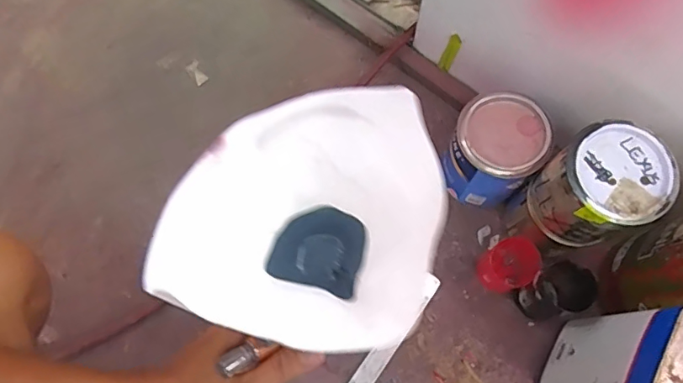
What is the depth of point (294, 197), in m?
0.210
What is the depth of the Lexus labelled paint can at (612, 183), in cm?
51.6
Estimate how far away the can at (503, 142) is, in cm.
63.0
